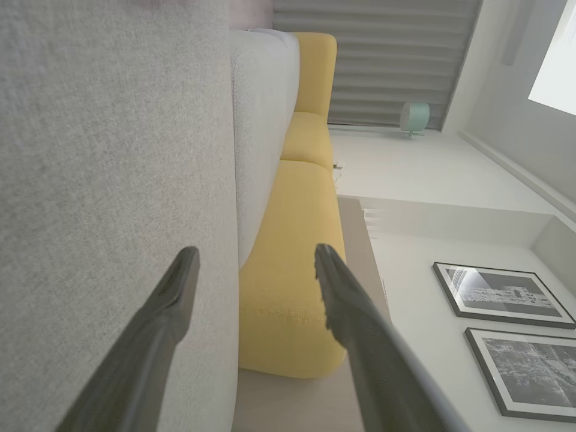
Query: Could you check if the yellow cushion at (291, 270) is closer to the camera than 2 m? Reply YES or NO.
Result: YES
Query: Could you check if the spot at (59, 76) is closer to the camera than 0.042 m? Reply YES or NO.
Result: NO
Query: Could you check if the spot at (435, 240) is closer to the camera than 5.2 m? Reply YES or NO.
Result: YES
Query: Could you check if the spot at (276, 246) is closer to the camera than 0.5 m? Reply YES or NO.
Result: NO
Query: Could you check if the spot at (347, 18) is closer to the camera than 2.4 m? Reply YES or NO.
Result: NO
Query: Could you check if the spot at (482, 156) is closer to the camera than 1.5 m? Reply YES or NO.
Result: NO
